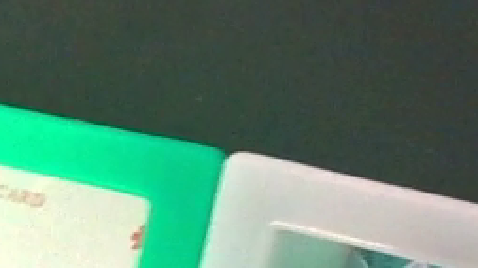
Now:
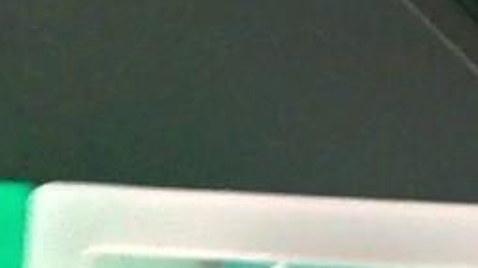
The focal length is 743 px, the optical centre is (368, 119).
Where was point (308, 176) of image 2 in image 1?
[456, 188]
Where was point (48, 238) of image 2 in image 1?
[234, 205]
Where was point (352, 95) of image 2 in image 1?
out of view
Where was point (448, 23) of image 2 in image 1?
out of view
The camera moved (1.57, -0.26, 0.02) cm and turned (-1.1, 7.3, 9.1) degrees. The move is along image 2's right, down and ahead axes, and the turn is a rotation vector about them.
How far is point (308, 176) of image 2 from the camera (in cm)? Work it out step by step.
Match in image 1: (456, 188)
Lens distortion: small
With the camera's turn undone = (456, 188) rotated by (1.1, -7.3, -9.1) degrees = (370, 166)
Disparity in x = 370 - 308 = 62 px
Pixels from centre = 370 - 368 = 2 px
Depth = (focal length * move right - pixels from centre * move ahead) / disparity = (743 * 1.57 - 2 * 0.02) / 62 = (1166.51 - 0.04) / 62 = 1166.47 / 62 = 18.8 cm
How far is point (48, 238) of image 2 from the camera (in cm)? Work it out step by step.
Match in image 1: (234, 205)
Lens distortion: small
With the camera's turn undone = (234, 205) rotated by (1.1, -7.3, -9.1) degrees = (149, 221)
Disparity in x = 149 - 48 = 101 px
Pixels from centre = 149 - 368 = -219 px
Depth = (focal length * move right - pixels from centre * move ahead) / disparity = (743 * 1.57 - (-219) * 0.02) / 101 = (1166.51 - (-4.38)) / 101 = 1170.89 / 101 = 11.6 cm
